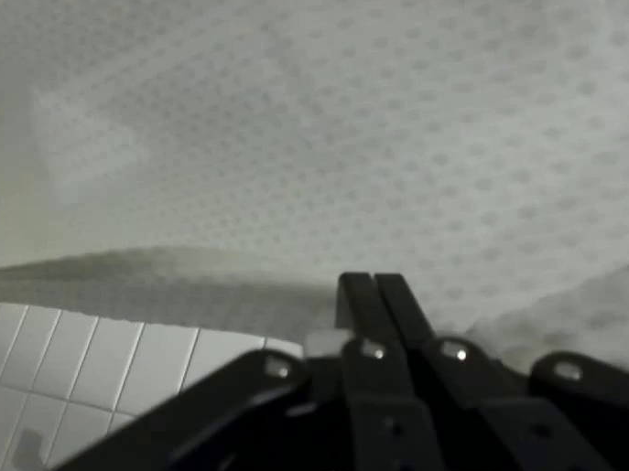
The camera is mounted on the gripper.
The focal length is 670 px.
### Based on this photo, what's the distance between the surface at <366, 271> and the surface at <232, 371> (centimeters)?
~7.5 cm

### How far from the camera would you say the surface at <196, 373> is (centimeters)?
~52.9 cm

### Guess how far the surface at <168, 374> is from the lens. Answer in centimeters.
~54.8 cm

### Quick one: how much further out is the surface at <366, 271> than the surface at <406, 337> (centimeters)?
~4.7 cm

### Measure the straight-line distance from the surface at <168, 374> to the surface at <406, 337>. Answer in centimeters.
~44.6 cm

